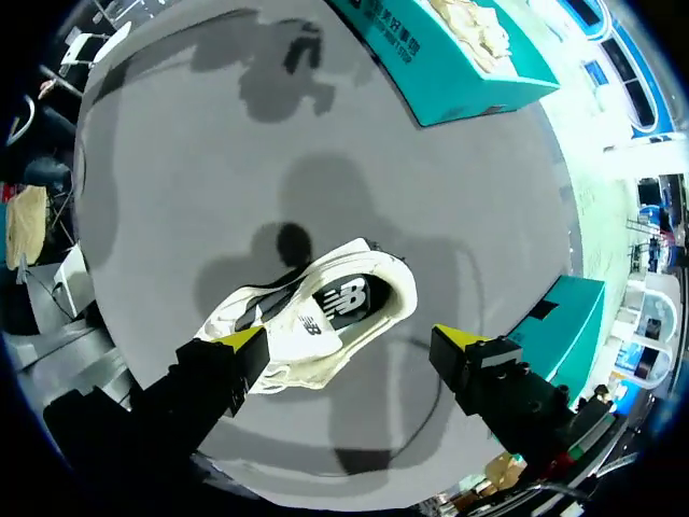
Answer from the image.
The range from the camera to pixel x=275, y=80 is 9.7 in.
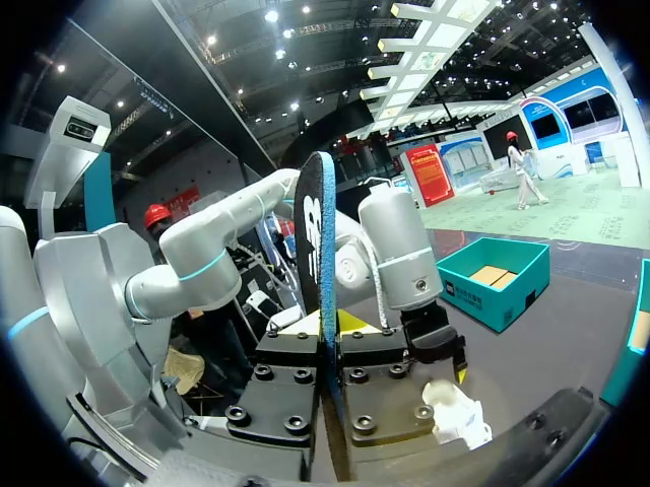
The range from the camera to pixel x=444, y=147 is 253.8 in.
